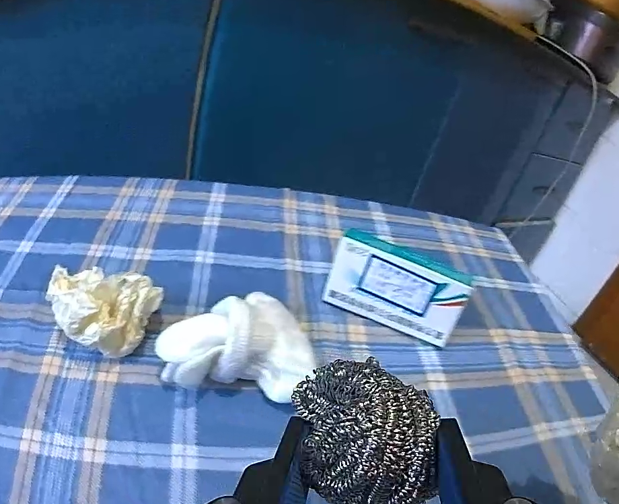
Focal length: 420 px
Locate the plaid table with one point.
(50, 465)
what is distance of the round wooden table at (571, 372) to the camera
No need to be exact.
No round wooden table in view, so I can't say.
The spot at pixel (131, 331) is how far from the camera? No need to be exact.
204 millimetres
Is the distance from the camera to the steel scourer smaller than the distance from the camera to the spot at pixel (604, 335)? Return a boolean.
True
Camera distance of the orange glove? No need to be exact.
The camera can't see the orange glove from here.
